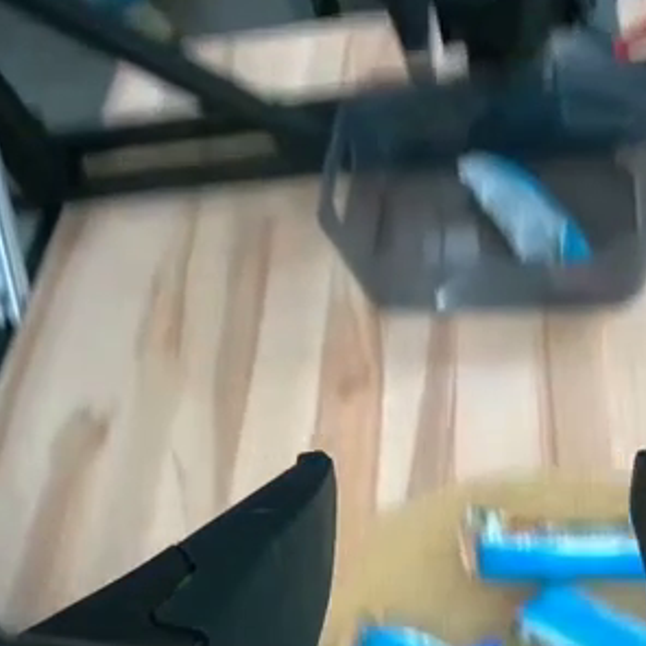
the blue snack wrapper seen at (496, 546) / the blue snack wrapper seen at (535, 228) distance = 18.9 centimeters.
